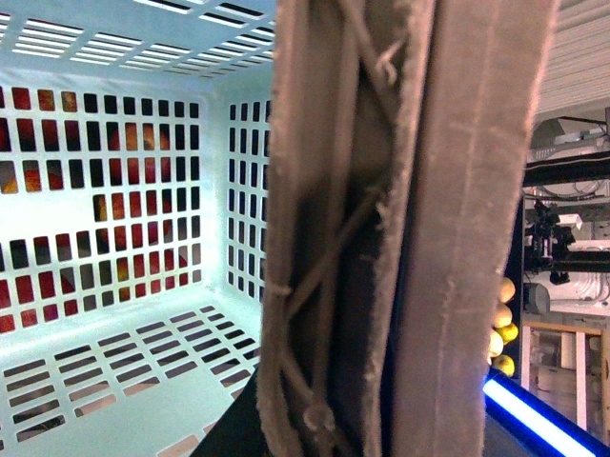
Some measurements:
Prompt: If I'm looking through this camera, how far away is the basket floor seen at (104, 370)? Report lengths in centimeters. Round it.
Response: 27

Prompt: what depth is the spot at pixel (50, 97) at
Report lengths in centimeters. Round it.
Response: 25

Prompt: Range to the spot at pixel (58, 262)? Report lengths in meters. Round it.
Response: 0.29

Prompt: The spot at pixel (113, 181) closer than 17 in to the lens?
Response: Yes.

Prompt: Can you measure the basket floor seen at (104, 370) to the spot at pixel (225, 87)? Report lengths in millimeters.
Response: 235

